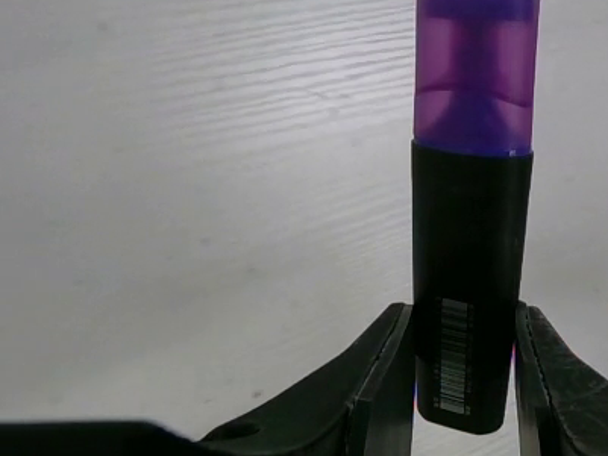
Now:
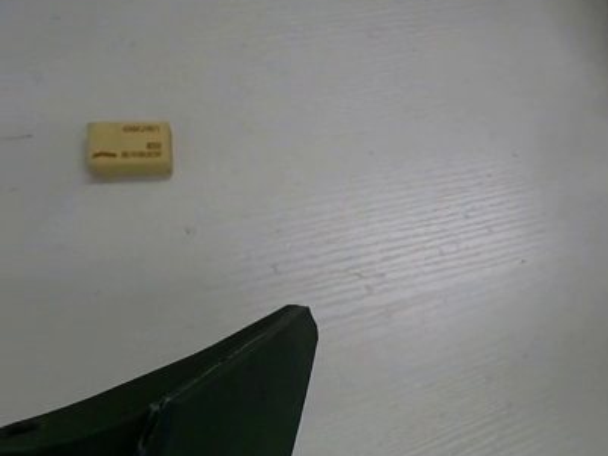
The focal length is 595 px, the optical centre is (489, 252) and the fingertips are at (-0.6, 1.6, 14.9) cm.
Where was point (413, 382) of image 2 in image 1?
[384, 220]
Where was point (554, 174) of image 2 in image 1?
out of view
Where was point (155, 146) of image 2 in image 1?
out of view
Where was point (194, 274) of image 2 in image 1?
[118, 85]
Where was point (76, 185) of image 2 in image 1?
out of view
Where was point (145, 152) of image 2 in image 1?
out of view
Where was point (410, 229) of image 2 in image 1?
[380, 41]
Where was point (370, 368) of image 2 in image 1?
[337, 203]
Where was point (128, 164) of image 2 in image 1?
out of view
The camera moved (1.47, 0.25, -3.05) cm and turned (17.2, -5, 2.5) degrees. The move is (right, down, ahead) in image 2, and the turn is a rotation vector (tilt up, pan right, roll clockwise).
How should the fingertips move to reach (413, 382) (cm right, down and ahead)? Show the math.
Match in image 1: (384, 220)
Lens distortion: small
Without the rotation = (384, 220) rotated by (-17.2, 5, -2.5) degrees = (438, 405)
Parallax in x = 438 - 413 = 25 px
Pixels from centre = 438 - 489 = -51 px
Depth = (focal length * move right - pixels from centre * move ahead) / parallax = (595 * 1.47 - (-51) * (-3.05)) / 25 = (874.65 - 155.55) / 25 = 719.1 / 25 = 28.8 cm
Right of the camera = (x - centre x) * depth / focal length = (413 - 489) * 28.8 / 595 = -3.7 cm
Down from the camera = (y - centre y) * depth / focal length = (382 - 252) * 28.8 / 595 = 6.3 cm
Offset = (right, down, depth) - fingertips = (-3.7, 6.3, 28.8) - (-0.6, 1.6, 14.9) = (-3.1, 4.7, 13.9) cm
Is that point where the fingertips would close? no
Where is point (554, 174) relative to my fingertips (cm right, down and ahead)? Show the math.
Match in image 1: out of view, so can't triangulate
Depth ~ 34.4 cm
Right of the camera = (x - centre x) * depth / focal length = (554 - 489) * 34.4 / 595 = 3.8 cm
Down from the camera = (y - centre y) * depth / focal length = (174 - 252) * 34.4 / 595 = -4.5 cm
Offset = (right, down, depth) - fingertips = (3.8, -4.5, 34.4) - (-0.6, 1.6, 14.9) = (4.4, -6.1, 19.5) cm
Is that point where the fingertips would close? no
